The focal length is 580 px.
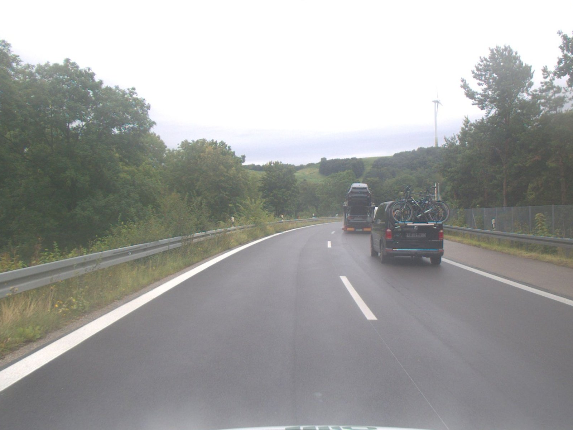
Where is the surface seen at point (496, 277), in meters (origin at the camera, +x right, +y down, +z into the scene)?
(5.09, 1.44, 13.92)

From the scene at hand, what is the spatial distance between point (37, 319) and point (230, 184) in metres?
47.6

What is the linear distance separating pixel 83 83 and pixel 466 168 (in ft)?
116

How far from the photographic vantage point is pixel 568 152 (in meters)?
33.0

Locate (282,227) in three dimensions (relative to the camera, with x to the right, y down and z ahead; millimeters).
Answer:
(-350, 897, 45317)

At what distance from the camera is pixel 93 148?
37362 millimetres

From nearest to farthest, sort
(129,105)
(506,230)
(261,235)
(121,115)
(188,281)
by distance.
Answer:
(188,281)
(506,230)
(261,235)
(121,115)
(129,105)

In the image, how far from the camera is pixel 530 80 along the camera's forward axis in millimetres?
38638

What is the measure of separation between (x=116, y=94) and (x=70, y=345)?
34.4 metres

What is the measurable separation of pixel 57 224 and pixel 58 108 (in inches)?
274

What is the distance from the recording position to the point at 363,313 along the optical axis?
28.4 ft

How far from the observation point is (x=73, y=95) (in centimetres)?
3909

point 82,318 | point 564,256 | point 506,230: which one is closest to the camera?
point 82,318

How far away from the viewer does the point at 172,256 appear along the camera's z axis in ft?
49.9

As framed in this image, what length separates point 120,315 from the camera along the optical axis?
8.36 m

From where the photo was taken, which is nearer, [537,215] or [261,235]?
[537,215]

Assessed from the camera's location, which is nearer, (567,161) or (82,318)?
(82,318)

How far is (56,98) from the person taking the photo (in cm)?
3583

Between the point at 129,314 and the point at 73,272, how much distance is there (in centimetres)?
176

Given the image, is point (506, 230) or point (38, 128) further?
point (38, 128)

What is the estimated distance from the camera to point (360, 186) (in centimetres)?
4385

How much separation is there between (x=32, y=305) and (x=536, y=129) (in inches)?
1337

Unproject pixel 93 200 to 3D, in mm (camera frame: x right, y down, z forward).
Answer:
(-12170, -901, 36722)
